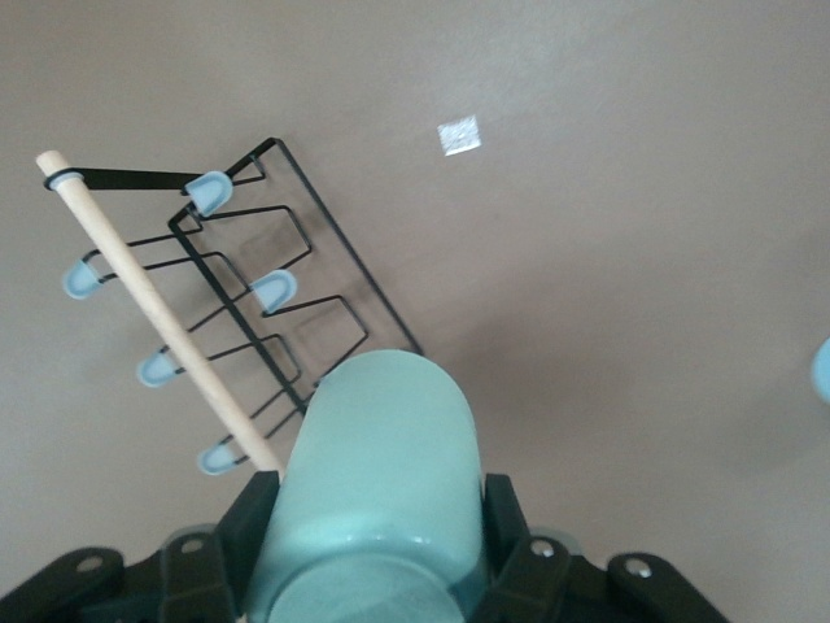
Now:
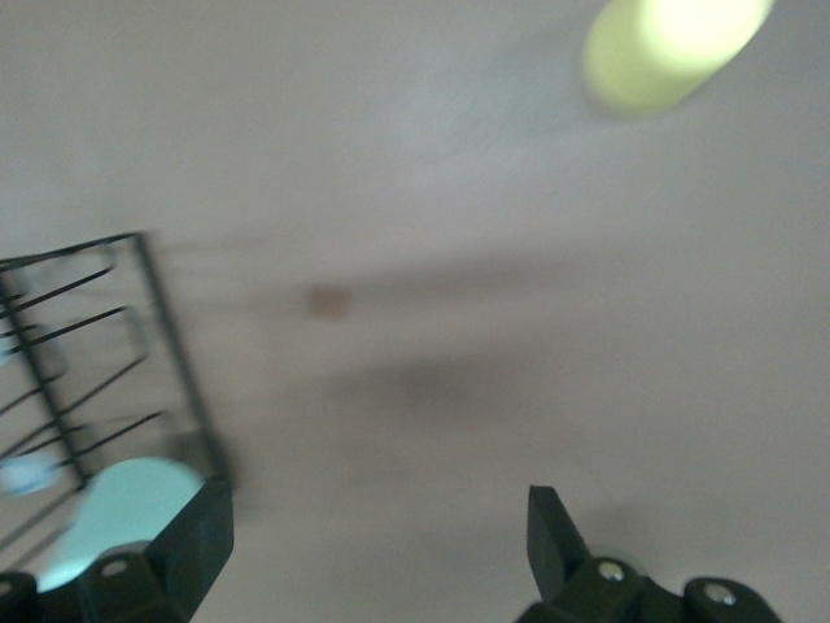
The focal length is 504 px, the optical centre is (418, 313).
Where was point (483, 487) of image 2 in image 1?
[658, 268]
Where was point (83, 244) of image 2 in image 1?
[238, 167]
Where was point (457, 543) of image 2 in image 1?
[649, 336]
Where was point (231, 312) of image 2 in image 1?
[376, 180]
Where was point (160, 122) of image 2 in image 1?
[273, 32]
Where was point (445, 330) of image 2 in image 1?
[575, 121]
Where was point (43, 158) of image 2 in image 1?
[189, 105]
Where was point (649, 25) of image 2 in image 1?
out of view
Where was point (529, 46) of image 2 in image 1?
out of view
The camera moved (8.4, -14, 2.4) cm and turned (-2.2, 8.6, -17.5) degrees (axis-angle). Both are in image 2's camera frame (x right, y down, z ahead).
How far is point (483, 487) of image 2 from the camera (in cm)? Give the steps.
In image 1: (658, 268)
Lens distortion: small
Without the rotation = (658, 268) rotated by (2.2, -8.6, 17.5) degrees = (577, 311)
Disparity in y = 311 - 487 = -176 px
Pixels from centre = 311 - 313 = -2 px
Depth = (focal length * move down - pixels from centre * move ahead) / disparity = (504 * (-14) - (-2) * 2.4) / (-176) = (-7056 - (-4.8)) / (-176) = -7051.2 / (-176) = 40.1 cm
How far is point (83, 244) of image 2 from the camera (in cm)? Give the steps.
In image 1: (238, 167)
Lens distortion: small
Without the rotation = (238, 167) rotated by (2.2, -8.6, 17.5) degrees = (206, 73)
Disparity in y = 73 - 244 = -171 px
Pixels from centre = 73 - 313 = -240 px
Depth = (focal length * move down - pixels from centre * move ahead) / disparity = (504 * (-14) - (-240) * 2.4) / (-171) = (-7056 - (-576)) / (-171) = -6480 / (-171) = 37.9 cm
